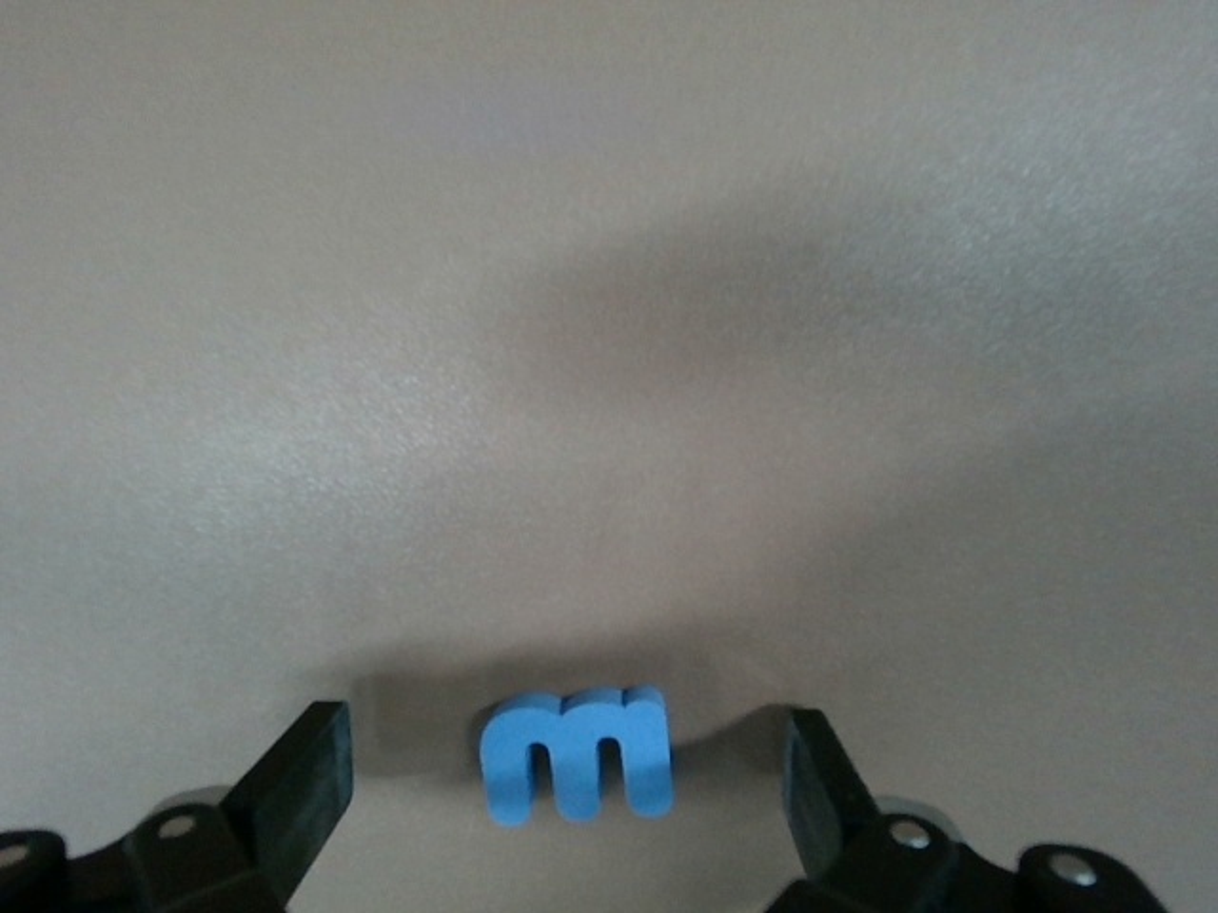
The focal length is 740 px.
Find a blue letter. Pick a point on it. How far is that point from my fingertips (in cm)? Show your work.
Where the fingertips would meet: at (568, 743), depth: about 16.4 cm
Blue letter: at (573, 727), depth: about 14.2 cm
Forward = object depth - fingertip depth = 14.2 - 16.4 = -2.2 cm
Right of the fingertips: about 0.2 cm
Down from the fingertips: about -1.1 cm
Total distance = sqrt(forward^2 + right^2 + down^2) = sqrt((-2.2)^2 + 0.2^2 + (-1.1)^2) = 2.5 cm
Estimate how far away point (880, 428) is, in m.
0.14
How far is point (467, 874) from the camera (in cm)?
15.5
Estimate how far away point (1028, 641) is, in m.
0.14
